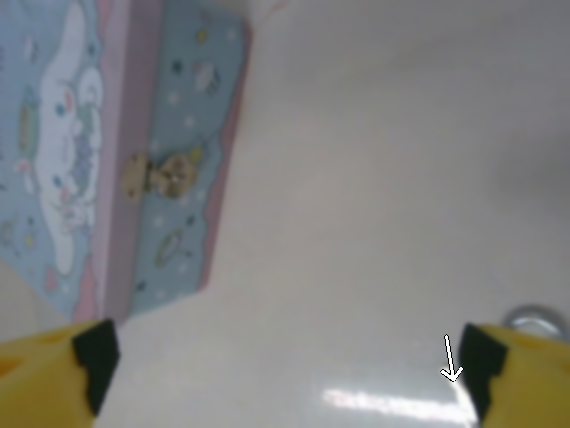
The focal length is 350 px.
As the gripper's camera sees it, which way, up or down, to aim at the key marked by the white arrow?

Down.

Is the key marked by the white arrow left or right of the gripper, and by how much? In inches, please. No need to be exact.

Right: 3 inches.

